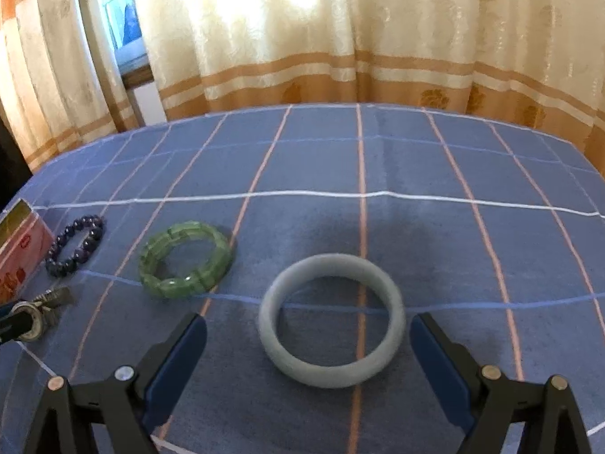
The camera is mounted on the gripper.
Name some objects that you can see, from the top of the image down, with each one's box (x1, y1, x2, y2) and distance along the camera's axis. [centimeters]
- green jade bracelet: [139, 221, 233, 298]; 15.5 cm
- pale white bangle: [258, 254, 406, 388]; 14.6 cm

